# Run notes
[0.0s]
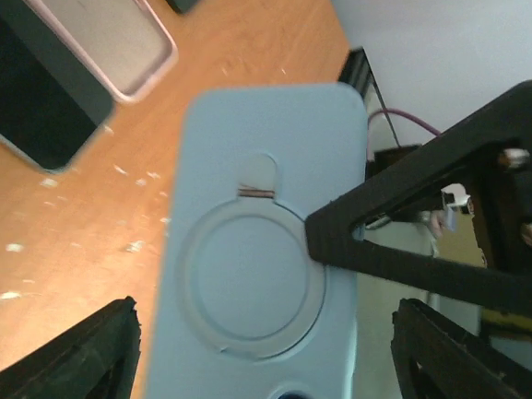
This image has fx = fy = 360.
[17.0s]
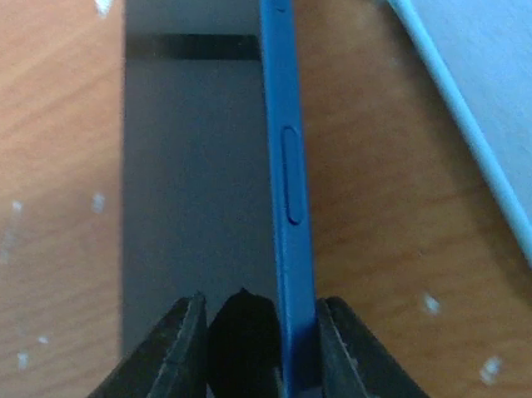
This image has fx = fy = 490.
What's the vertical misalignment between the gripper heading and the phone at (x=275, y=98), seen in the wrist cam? 0.042 m up
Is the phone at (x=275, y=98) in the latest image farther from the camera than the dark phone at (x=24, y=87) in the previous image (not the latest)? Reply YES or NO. NO
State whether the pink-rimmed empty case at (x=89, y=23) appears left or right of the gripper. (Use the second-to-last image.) left
